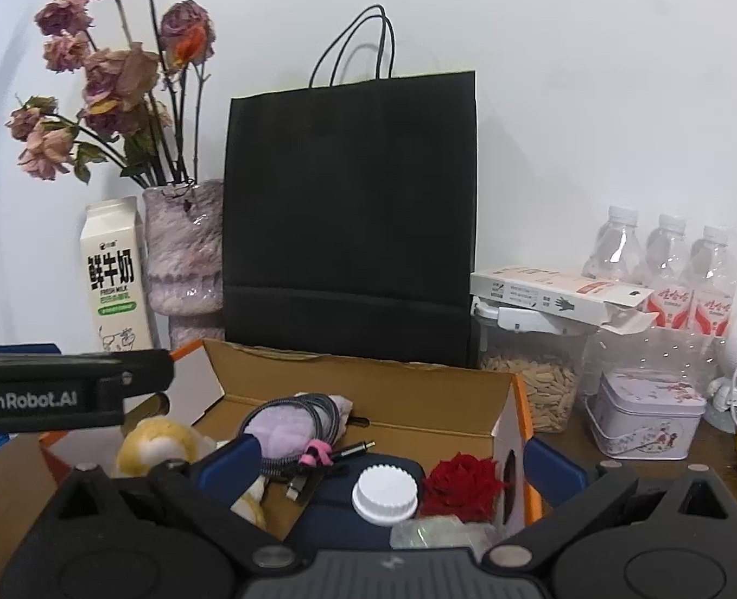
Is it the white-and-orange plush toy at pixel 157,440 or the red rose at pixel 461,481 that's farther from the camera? red rose
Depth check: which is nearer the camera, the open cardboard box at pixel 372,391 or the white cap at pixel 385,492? white cap
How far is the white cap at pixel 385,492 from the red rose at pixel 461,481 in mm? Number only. 62
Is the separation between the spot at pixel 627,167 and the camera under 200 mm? No
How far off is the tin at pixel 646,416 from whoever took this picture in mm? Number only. 280
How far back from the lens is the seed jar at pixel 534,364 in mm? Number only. 341
